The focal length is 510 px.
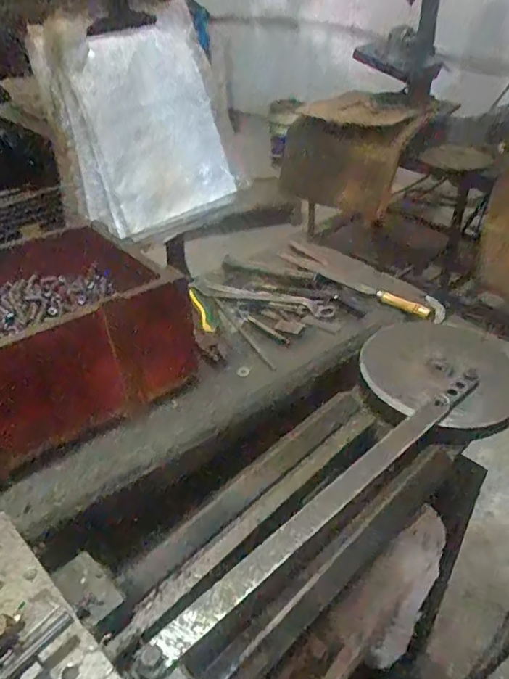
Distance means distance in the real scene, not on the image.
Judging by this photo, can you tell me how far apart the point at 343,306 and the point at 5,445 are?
52.6 cm

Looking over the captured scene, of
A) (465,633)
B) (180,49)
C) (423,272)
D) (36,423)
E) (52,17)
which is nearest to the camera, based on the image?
(36,423)

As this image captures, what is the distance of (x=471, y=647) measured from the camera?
1249 mm

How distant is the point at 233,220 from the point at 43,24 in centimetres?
41.5

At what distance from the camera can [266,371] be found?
728 millimetres

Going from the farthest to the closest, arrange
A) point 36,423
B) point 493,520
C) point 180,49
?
point 493,520 > point 180,49 > point 36,423

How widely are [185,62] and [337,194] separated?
0.35 metres

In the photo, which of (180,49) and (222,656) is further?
(180,49)

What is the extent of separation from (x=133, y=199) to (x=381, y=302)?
481mm

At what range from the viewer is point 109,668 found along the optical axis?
0.33m

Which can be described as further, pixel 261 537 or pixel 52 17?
pixel 52 17

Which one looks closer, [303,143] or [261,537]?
[261,537]

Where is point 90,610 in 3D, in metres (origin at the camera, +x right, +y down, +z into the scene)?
(-0.134, 0.222, 0.421)

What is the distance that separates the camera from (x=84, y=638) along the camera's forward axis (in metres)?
0.35

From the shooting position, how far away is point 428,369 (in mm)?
650

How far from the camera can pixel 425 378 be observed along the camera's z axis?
633 millimetres

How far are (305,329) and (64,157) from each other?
1.763 ft

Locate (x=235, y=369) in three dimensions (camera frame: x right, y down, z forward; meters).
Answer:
(-0.027, 0.042, 0.717)

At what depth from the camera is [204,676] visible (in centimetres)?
41.7

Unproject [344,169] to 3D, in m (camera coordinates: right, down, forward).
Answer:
(0.153, -0.291, 0.879)

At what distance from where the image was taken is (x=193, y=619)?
0.40 metres

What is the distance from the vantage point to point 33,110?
895 mm

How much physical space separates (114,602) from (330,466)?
0.862 ft
